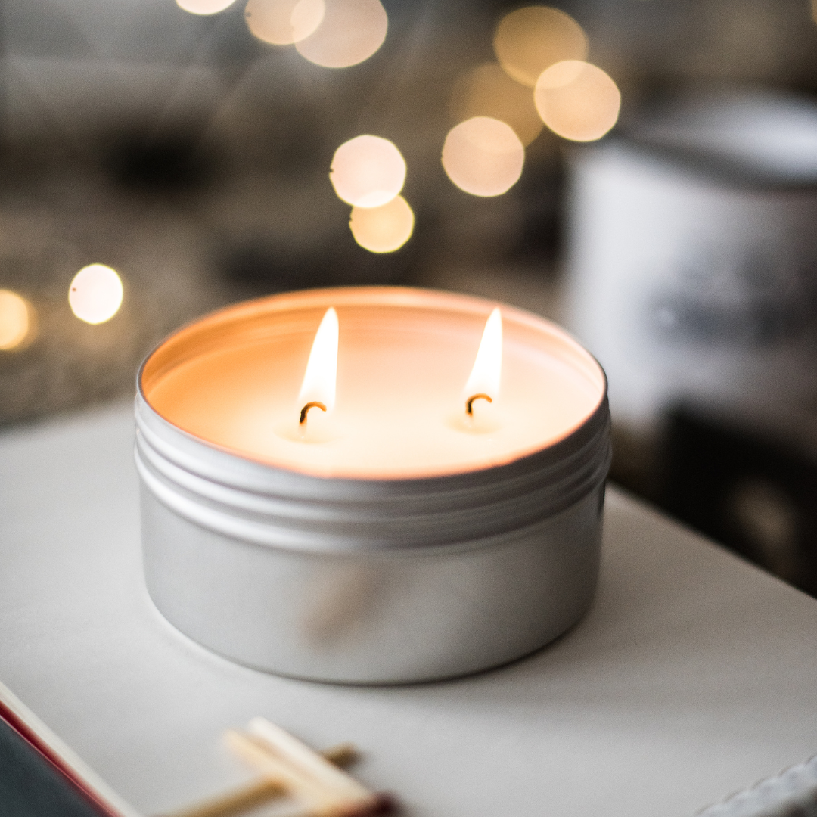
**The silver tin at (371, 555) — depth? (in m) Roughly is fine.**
0.25

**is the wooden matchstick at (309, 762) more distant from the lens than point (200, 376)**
no

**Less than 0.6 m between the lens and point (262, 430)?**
yes

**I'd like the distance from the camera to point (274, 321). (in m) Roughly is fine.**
0.34

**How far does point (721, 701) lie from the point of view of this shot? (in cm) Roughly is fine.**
27

